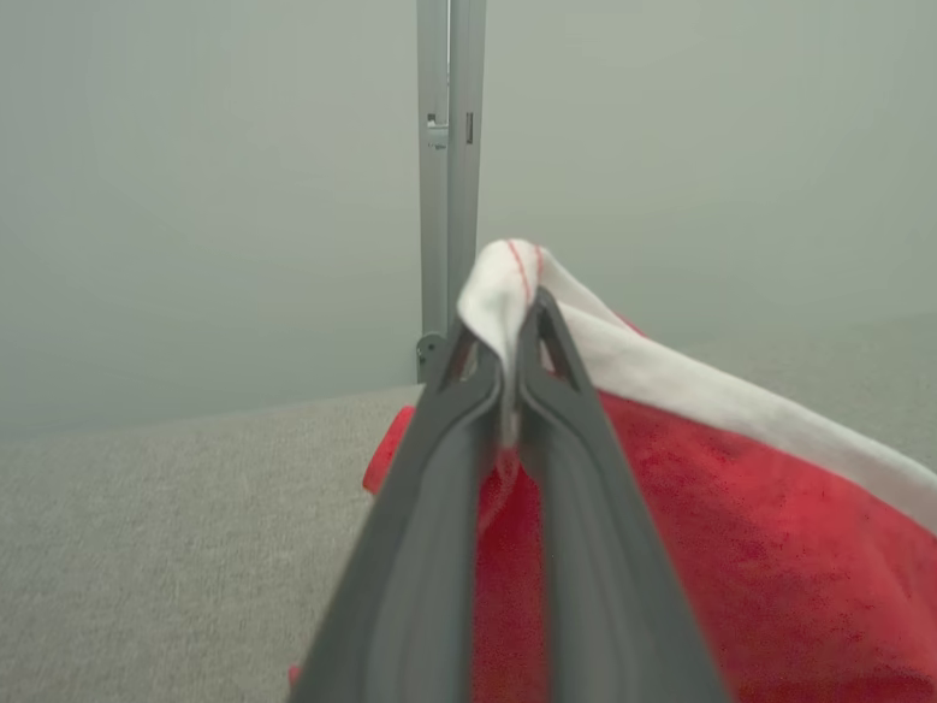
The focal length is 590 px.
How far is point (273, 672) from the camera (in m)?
0.213
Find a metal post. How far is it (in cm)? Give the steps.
Location: (436, 100)
Edge pixels: (419, 119), (485, 119)
Apparent span = 485 - 419 = 66 px
Real span ≈ 7.3 cm
Depth = focal length × real span / apparent span = 590 × 7.3 / 66 = 65.3 cm
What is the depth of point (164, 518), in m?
0.280
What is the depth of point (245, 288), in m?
0.623
